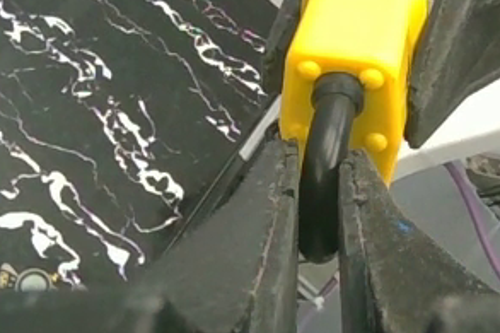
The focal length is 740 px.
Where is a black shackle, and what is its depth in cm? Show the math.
Pixel: (319, 152)
Edge pixels: (311, 259), (342, 74)
Span in the image = sqrt((342 - 311)^2 + (259 - 74)^2) = 188 px
Real span ≈ 3.8 cm
Depth = focal length * real span / span in the image = 740 * 3.8 / 188 = 15.0 cm
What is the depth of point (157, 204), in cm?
64.0
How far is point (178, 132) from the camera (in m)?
0.687
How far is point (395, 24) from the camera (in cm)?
15.7
